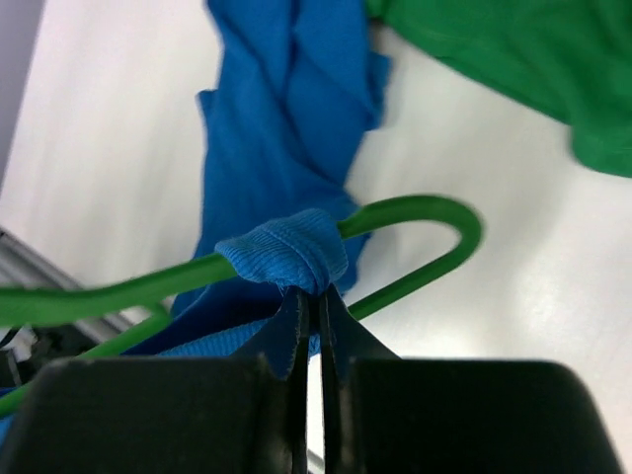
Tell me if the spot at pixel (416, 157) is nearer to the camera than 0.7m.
Yes
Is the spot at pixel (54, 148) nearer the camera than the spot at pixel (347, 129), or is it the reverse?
The spot at pixel (347, 129)
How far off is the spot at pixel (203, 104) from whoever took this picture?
0.35m
